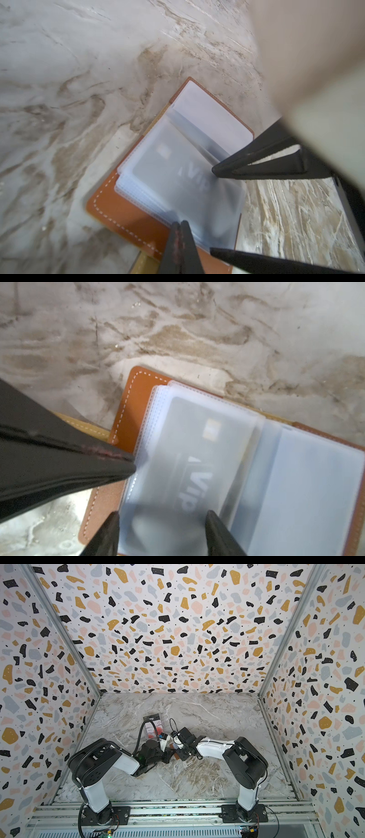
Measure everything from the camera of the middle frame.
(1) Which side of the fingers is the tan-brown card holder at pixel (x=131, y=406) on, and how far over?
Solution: 17 millimetres left
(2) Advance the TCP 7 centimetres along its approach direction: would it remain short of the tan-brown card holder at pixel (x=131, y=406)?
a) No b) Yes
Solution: a)
